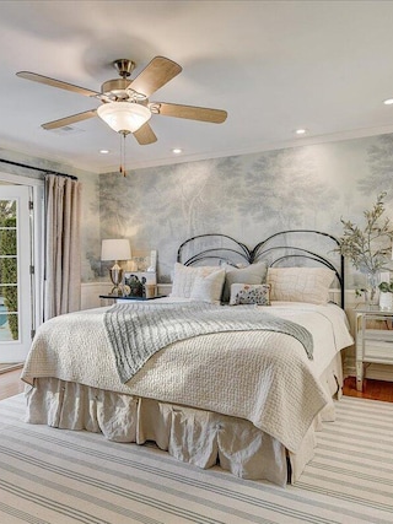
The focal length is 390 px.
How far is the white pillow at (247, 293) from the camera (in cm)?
365.4
